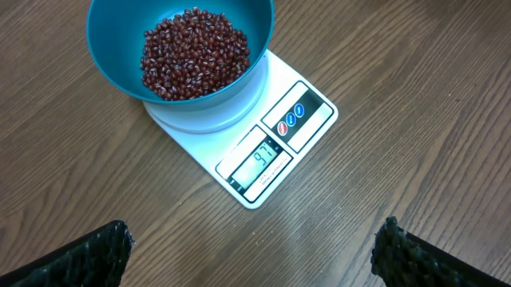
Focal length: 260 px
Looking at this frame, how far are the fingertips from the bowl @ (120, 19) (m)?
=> Looks like 0.268 m.
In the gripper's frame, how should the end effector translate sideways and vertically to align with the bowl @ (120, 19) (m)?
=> Go 0.138 m left and 0.072 m up.
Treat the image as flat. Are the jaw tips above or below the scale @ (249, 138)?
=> In the image, the jaw tips are below the scale @ (249, 138).
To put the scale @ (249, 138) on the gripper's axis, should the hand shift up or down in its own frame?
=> Move the gripper down.
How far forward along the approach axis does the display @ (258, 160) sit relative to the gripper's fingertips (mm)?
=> The display @ (258, 160): 172 mm.
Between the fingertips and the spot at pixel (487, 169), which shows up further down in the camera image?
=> The fingertips are further down in the camera image.
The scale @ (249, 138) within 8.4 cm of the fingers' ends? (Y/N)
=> N.
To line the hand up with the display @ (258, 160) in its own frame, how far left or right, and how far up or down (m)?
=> You'd move 0.002 m right and 0.066 m down.
